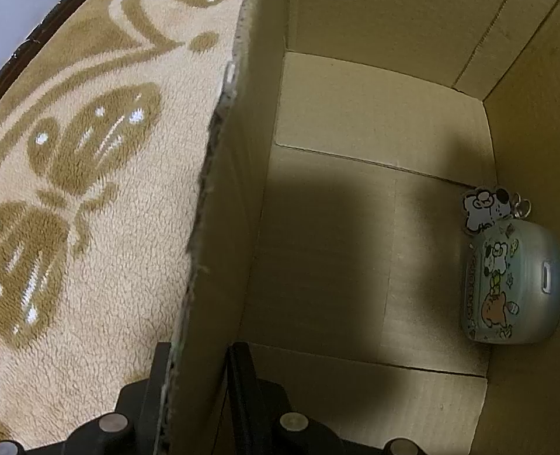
depth reading for the surface at (x=72, y=215) ... 19.7 cm
the surface at (x=72, y=392) camera range ... 15.8 cm
the surface at (x=486, y=154) or the surface at (x=292, y=321) farther away ... the surface at (x=486, y=154)
the surface at (x=421, y=193) camera distance ... 18.4 cm
